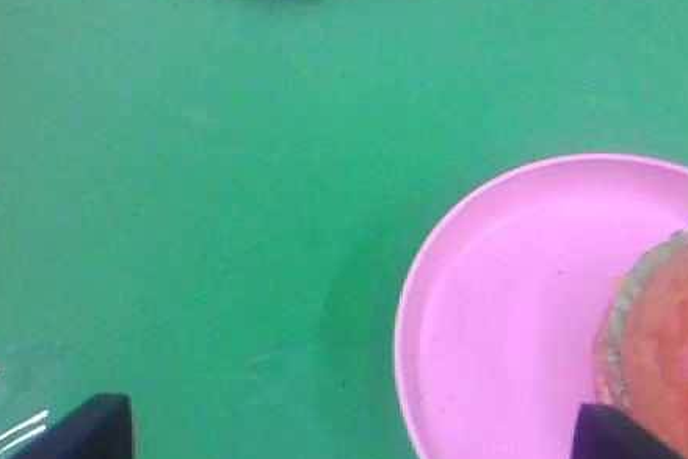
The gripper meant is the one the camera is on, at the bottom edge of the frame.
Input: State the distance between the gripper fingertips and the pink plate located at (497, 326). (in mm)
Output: approximately 269 mm
